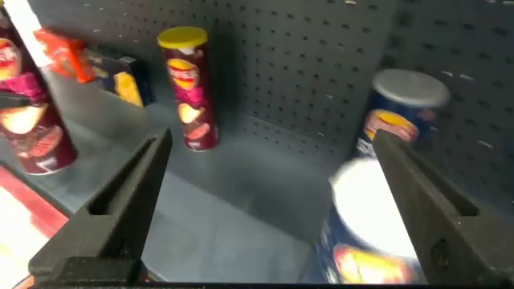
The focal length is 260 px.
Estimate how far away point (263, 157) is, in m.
0.491
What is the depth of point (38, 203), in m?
0.418
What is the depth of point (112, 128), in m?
0.536
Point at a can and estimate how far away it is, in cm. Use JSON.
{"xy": [182, 40], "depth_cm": 35.4}
